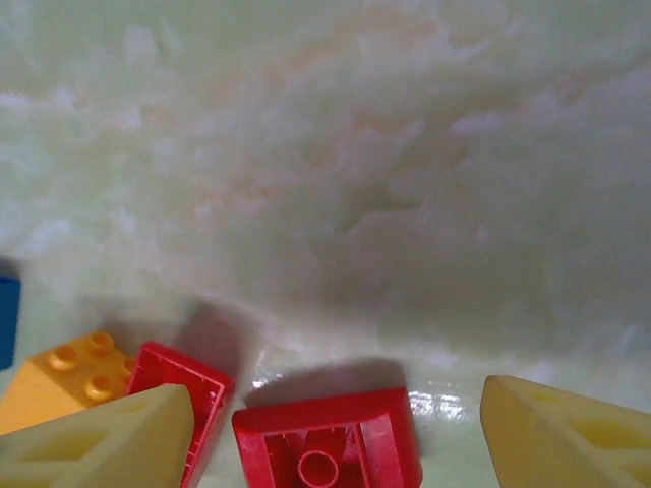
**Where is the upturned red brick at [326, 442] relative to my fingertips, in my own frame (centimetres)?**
0.3 to the left; 4.3 down; 2.2 forward

